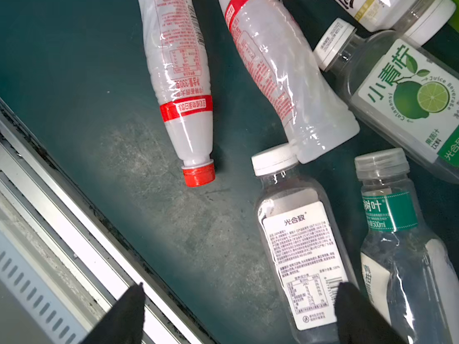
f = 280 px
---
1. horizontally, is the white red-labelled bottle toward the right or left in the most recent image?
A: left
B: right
B
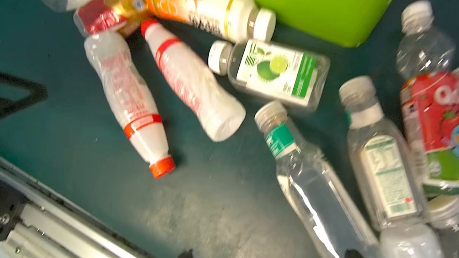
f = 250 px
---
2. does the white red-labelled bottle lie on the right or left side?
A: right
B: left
B
